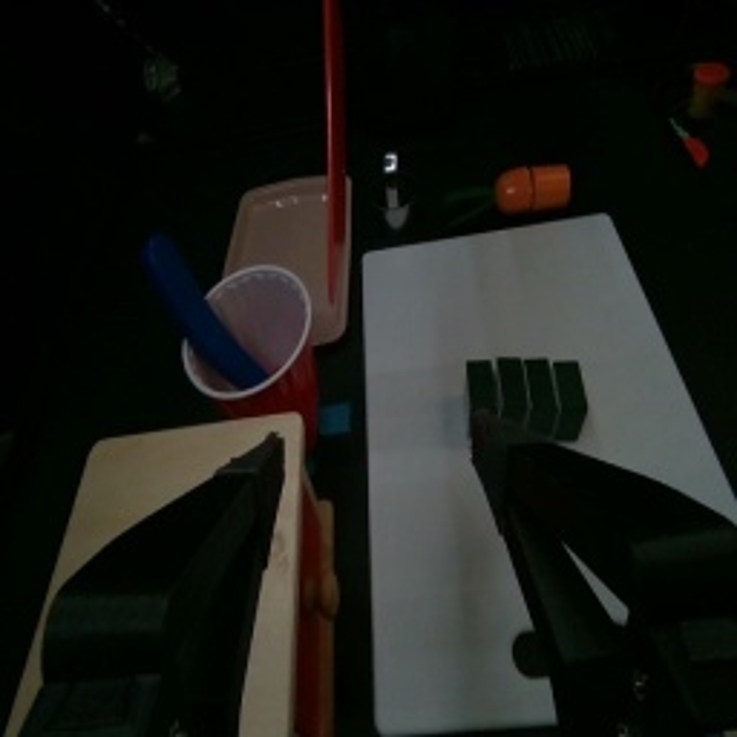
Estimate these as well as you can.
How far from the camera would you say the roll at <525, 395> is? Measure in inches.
around 13.3 inches
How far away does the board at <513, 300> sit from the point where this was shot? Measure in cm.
around 42.9 centimeters
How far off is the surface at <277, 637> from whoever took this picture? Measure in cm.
around 22.1 centimeters
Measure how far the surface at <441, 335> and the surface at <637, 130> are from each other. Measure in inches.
around 12.9 inches
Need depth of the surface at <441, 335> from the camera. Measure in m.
around 0.421 meters
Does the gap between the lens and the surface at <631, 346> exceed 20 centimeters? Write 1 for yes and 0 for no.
1
